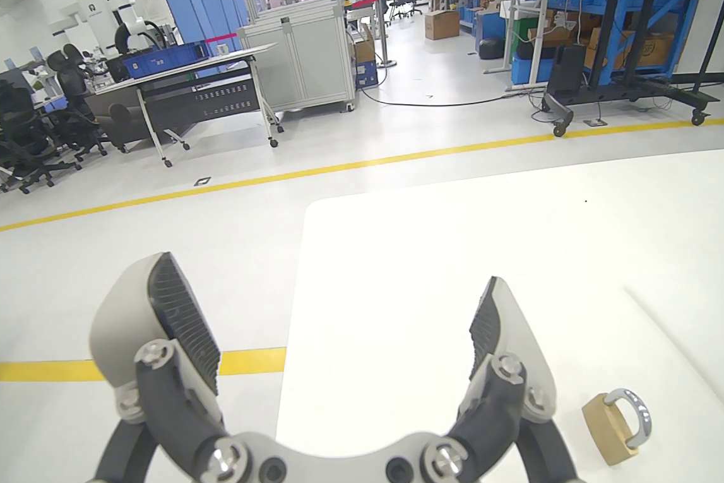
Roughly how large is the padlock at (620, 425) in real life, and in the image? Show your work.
True size ≈ 4.3 cm
Edges: (605, 393), (635, 454)
Size in the image = √((635 - 605)² + (454 - 393)²) = 68 px
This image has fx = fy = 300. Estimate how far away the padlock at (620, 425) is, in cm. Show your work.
Depth = focal length · true size / size in the image = 300 · 4.3 / 68 = 19.0 cm
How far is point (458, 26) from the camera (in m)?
4.717
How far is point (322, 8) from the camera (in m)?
2.511
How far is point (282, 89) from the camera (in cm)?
290.5
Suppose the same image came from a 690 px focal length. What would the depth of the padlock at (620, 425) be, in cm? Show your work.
Depth = focal length · true size / size in the image = 690 · 4.3 / 68 = 43.6 cm
